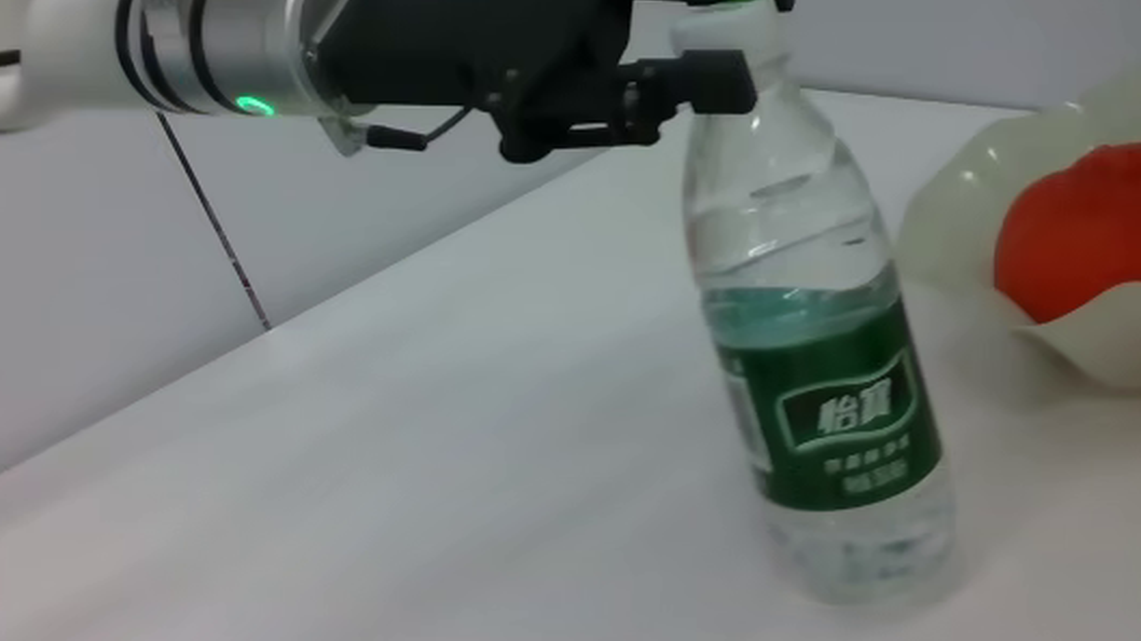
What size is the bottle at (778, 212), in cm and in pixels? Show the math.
Real size ~ 19.0 cm
Opposite edges: (724, 4), (880, 597)
Size in pixels = sqrt((880 - 724)**2 + (597 - 4)**2) = 613 px
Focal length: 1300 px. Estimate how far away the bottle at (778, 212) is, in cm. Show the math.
Distance from the camera = focal length * real size / size in pixels = 1300 * 19.0 / 613 = 40.3 cm
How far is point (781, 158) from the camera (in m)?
0.368
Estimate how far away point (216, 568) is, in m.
0.598
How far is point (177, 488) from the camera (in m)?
0.699
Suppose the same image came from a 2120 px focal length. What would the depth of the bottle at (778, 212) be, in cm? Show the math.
Distance from the camera = focal length * real size / size in pixels = 2120 * 19.0 / 613 = 65.7 cm
